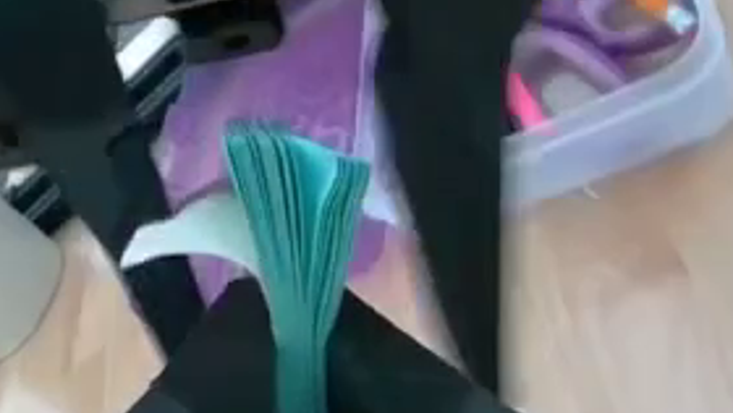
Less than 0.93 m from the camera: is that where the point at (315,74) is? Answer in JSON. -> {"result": true}
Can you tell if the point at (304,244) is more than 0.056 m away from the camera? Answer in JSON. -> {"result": true}
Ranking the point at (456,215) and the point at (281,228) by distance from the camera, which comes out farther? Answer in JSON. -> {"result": "point at (456,215)"}
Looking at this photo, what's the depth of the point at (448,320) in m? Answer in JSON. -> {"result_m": 0.135}
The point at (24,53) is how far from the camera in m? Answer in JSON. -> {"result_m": 0.121}
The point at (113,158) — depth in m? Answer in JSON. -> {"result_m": 0.129}
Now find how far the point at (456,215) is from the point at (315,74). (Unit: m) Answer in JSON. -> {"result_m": 0.330}
